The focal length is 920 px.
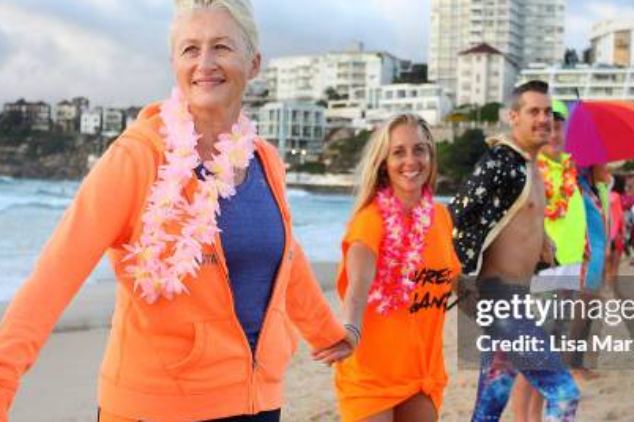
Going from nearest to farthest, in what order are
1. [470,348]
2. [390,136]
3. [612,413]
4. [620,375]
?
[390,136] < [470,348] < [612,413] < [620,375]

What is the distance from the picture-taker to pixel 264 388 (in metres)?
2.33

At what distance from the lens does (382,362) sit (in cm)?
342

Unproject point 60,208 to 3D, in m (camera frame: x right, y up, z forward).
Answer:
(-11.29, 0.10, 41.48)

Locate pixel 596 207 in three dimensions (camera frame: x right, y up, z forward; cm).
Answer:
(199, 3, 646)

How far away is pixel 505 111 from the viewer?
445 centimetres

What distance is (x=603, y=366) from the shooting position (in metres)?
7.45

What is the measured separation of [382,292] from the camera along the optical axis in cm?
352

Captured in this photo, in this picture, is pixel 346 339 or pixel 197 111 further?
pixel 346 339

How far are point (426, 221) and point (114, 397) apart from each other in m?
1.77

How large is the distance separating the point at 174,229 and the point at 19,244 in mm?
20759

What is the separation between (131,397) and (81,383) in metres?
5.87

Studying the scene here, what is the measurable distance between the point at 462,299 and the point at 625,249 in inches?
598

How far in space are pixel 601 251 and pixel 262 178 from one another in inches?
177

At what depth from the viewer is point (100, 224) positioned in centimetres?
213

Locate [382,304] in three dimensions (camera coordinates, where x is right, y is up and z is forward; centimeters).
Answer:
(25, -36, 351)

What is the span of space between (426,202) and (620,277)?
7206mm

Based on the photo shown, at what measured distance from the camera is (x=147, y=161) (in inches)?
87.8

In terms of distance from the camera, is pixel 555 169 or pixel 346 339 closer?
pixel 346 339

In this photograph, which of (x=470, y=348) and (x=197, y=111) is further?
(x=470, y=348)

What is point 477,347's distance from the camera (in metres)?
4.44

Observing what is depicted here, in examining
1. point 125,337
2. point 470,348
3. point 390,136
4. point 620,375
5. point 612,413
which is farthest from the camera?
point 620,375

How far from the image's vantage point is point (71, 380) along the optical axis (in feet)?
25.9
